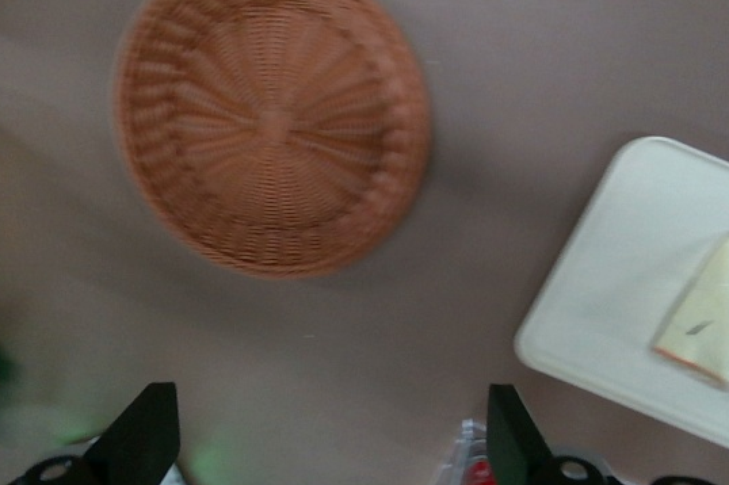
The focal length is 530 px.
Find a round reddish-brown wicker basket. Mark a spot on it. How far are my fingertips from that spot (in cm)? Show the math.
Where the fingertips would meet: pixel (337, 390), depth ≈ 16.3 cm
Round reddish-brown wicker basket: pixel (274, 117), depth ≈ 51.3 cm
Ahead = object depth - fingertip depth = 51.3 - 16.3 = 35.0 cm
Right of the fingertips ≈ -8.7 cm
Down from the fingertips ≈ -15.5 cm
Straight-line distance = sqrt(ahead^2 + right^2 + down^2) = sqrt(35.0^2 + (-8.7)^2 + (-15.5)^2) = 39.3 cm
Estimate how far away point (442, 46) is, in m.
0.479
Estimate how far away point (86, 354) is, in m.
0.666
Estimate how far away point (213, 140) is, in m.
0.531
